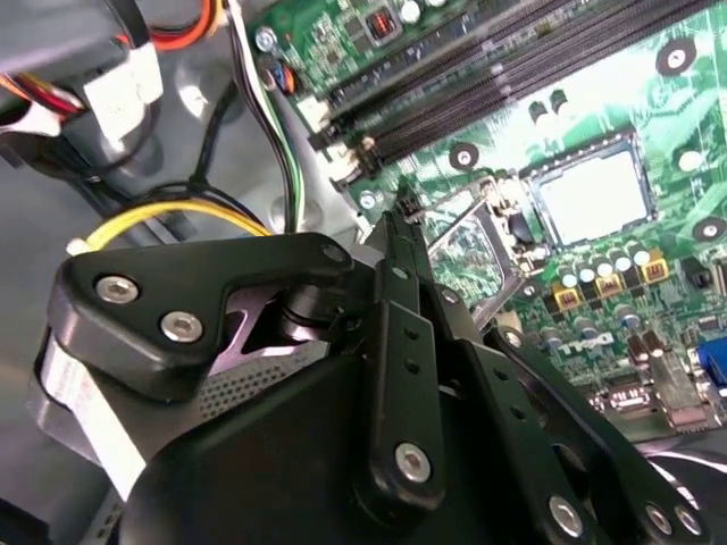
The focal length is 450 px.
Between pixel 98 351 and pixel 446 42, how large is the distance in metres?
0.12

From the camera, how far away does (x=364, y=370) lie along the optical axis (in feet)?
0.28

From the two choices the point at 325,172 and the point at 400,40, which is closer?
the point at 400,40

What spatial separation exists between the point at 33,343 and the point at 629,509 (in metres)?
0.19

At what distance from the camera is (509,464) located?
0.235 feet

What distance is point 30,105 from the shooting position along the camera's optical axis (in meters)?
0.12

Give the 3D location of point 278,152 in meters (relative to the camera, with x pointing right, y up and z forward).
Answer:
(-0.034, 0.047, 0.181)

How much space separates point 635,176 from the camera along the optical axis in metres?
0.17

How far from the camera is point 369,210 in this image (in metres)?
0.20

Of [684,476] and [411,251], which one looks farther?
[684,476]

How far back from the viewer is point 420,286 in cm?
12.9

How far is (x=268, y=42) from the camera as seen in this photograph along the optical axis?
158mm

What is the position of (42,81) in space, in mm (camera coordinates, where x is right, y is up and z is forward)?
(-86, 51, 119)

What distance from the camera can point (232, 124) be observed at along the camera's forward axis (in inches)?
7.53

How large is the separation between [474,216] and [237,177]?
0.11m

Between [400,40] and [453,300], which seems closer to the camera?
[453,300]

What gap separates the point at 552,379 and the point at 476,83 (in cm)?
10.2

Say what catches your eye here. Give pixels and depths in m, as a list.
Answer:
- cpu (593, 193): 0.171 m
